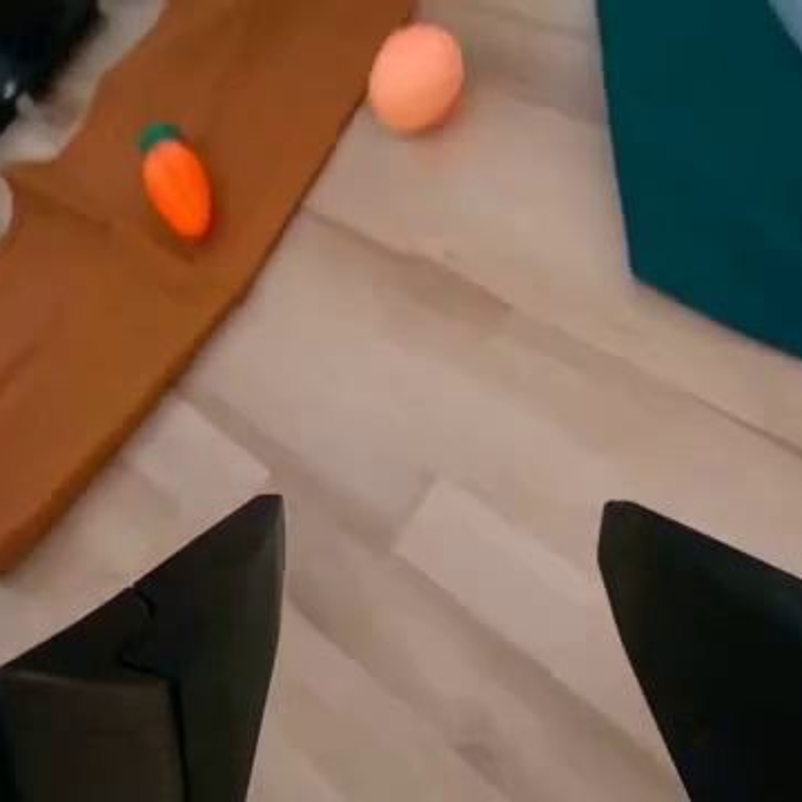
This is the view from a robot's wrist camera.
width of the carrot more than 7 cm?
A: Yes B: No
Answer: B
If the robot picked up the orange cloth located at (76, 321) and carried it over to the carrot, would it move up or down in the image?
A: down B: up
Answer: B
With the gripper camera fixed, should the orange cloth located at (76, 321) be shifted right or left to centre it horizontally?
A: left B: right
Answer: B
